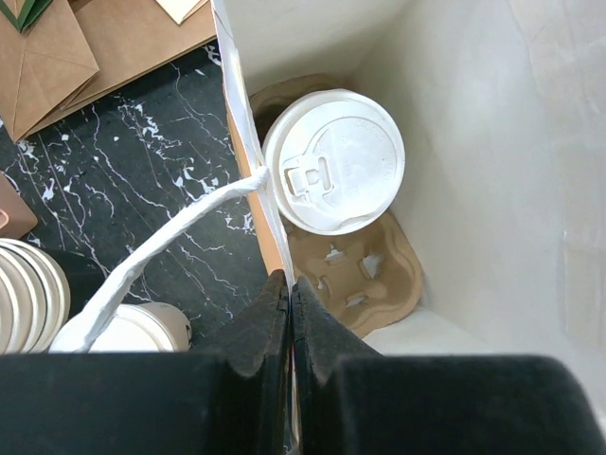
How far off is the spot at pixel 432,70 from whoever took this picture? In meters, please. 0.238 m, roughly.
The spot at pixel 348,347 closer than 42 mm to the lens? no
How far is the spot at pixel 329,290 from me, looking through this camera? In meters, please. 0.337 m.
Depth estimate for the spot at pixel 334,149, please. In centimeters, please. Around 23.9 cm.
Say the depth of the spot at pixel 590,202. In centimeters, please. I'd estimate 16.7 cm.
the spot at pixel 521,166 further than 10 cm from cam yes
